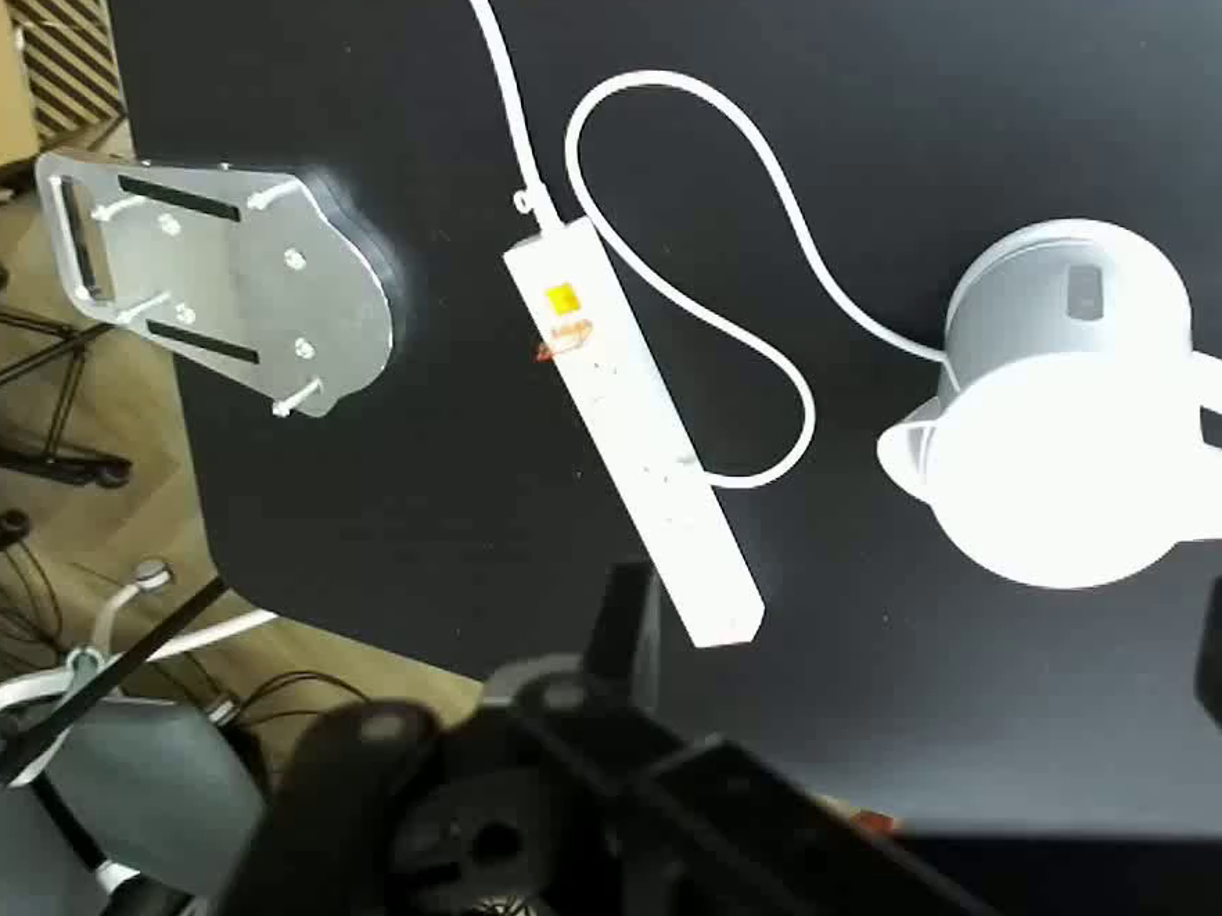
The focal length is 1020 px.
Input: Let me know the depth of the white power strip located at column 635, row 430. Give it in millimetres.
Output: ~693 mm
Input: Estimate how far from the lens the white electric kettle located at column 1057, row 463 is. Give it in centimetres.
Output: ~45.8 cm
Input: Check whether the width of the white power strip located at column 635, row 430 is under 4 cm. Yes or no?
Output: no
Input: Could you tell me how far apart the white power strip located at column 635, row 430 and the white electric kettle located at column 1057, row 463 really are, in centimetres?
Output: ~32.0 cm
